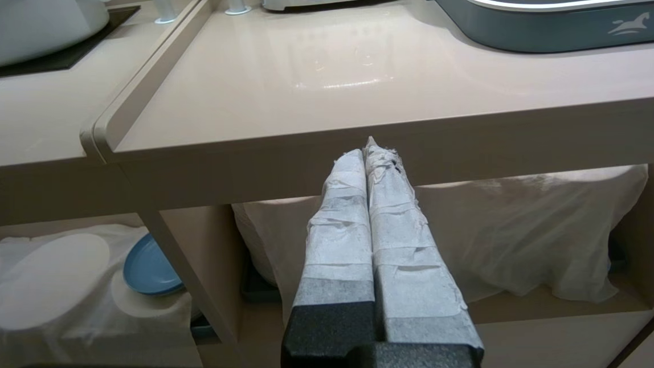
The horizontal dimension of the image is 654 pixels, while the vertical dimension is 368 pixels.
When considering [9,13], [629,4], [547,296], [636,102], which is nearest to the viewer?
[636,102]

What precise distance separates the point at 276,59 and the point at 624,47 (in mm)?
476

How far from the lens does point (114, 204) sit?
1.535 feet

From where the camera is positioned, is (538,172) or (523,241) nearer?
(538,172)

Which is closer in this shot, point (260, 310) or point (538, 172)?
point (538, 172)

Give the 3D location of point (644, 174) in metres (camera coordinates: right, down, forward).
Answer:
(0.568, -0.018, 0.635)

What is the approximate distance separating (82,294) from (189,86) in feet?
1.846

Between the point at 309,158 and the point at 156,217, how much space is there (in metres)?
0.243

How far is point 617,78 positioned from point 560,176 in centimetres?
24.2

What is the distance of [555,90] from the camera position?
0.401 metres

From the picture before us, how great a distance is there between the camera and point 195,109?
466 millimetres

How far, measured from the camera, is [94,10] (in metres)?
0.703

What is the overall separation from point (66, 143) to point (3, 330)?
59.1 centimetres

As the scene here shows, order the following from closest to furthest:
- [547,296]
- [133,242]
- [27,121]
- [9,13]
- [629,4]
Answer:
[629,4] < [27,121] < [9,13] < [547,296] < [133,242]

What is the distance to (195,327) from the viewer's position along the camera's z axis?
0.736 m

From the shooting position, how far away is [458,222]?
0.654 m

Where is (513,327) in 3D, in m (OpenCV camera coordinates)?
(0.372, 0.286, 0.724)

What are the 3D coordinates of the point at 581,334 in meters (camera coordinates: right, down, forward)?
(0.546, 0.324, 0.772)

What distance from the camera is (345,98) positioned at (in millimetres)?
438

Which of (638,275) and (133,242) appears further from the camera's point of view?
(133,242)

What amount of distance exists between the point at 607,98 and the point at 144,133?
519 millimetres

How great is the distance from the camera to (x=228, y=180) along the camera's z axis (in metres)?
0.441

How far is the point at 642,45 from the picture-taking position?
459 millimetres
